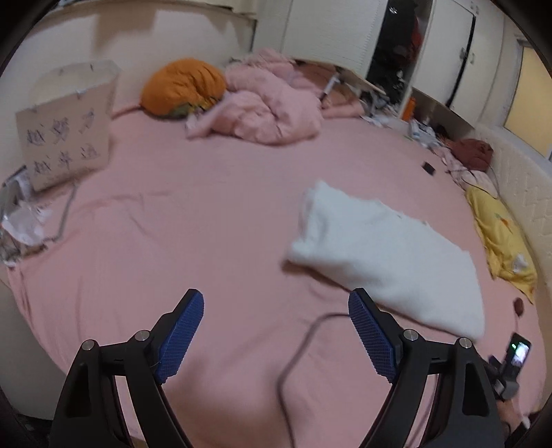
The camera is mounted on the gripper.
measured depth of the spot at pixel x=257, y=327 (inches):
10.0
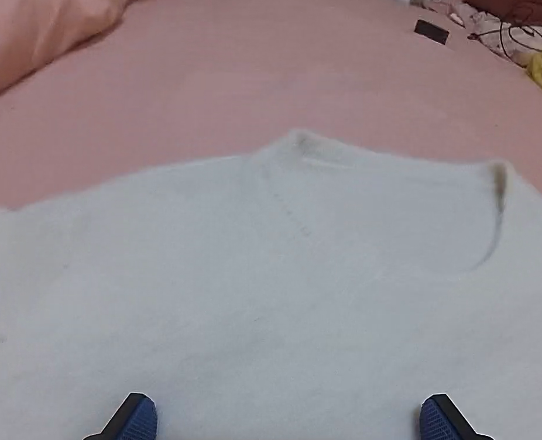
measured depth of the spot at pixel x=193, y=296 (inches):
5.2
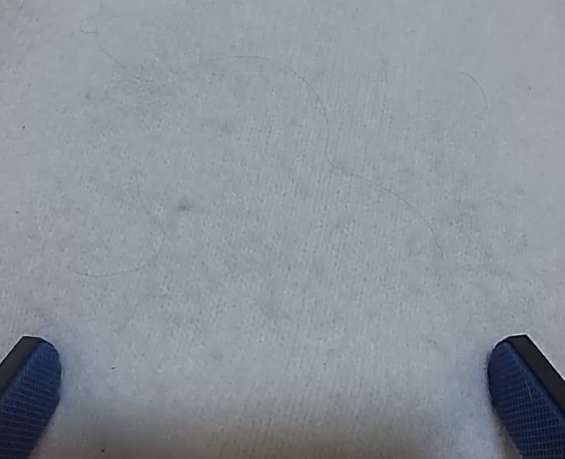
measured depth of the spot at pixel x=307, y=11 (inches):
5.5
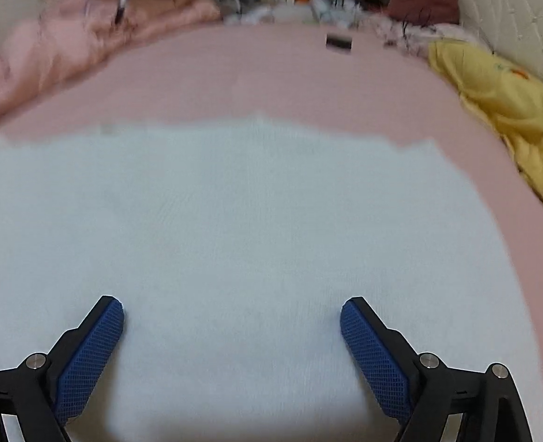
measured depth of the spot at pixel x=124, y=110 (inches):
12.5
